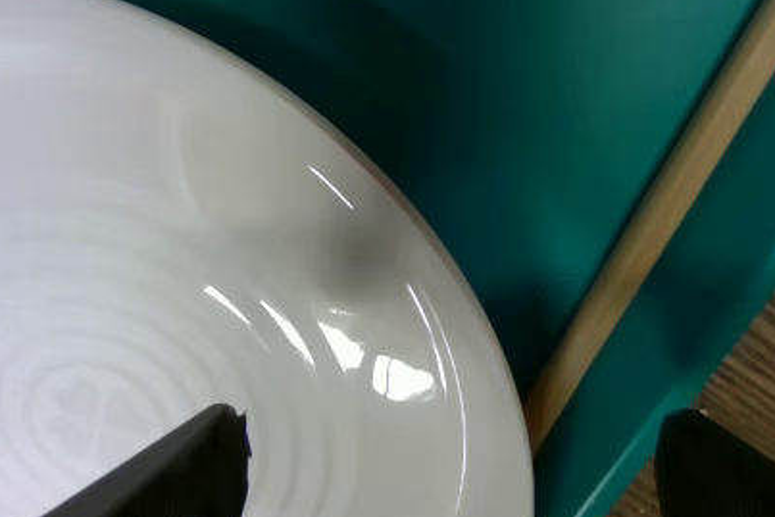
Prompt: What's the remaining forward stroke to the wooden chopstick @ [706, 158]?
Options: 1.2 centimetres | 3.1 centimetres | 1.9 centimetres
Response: 3.1 centimetres

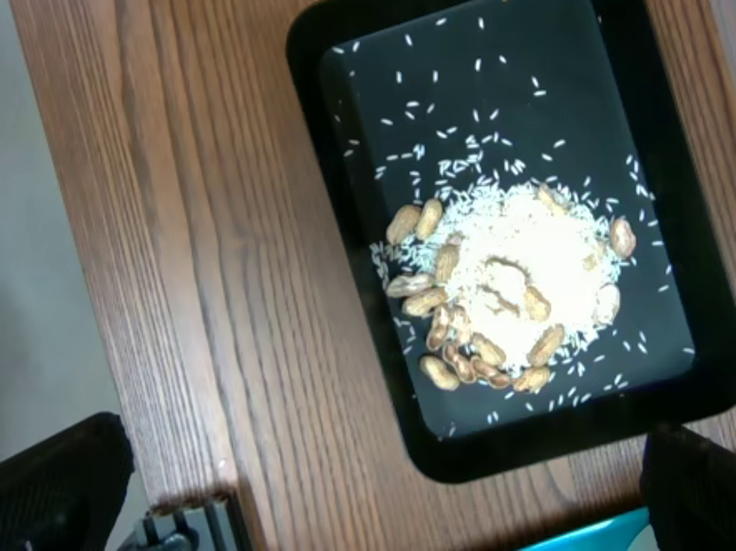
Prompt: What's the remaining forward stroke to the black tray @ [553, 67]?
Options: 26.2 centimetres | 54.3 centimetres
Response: 26.2 centimetres

